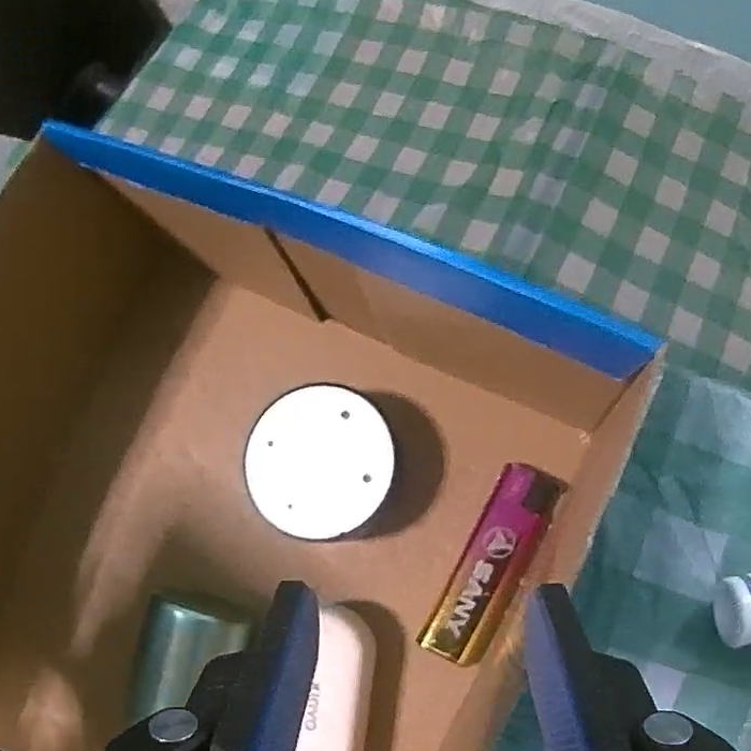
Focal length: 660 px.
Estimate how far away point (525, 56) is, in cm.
66.6
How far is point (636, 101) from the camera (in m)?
0.635
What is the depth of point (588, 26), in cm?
65.0
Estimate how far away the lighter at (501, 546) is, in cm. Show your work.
Actual span: about 8.0 cm
Edge pixels: (446, 659), (539, 470)
Apparent span = sqrt((539 - 446)^2 + (659 - 470)^2) = 211 px
Depth = focal length * actual span / apparent span = 660 * 8.0 / 211 = 25.0 cm
